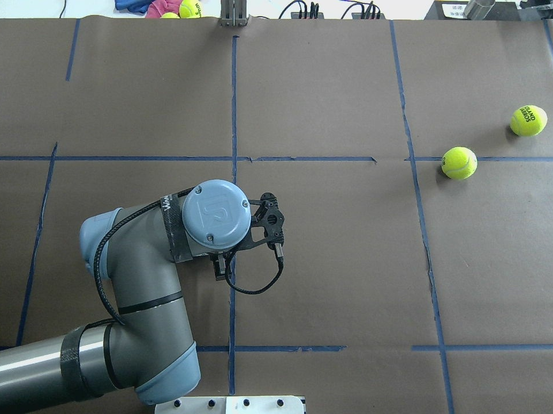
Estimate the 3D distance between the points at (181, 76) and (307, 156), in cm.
36.7
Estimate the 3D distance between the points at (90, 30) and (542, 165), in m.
1.112
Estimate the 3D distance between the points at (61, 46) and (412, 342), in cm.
104.2
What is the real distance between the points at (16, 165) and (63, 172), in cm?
10.9
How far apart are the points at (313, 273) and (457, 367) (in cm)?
31.0
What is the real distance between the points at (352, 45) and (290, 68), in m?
0.177
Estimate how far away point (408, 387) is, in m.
0.735
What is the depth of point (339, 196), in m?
0.865
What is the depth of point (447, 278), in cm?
80.7
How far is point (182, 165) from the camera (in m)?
0.889
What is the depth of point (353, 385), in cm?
73.5
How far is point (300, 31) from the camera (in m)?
1.027
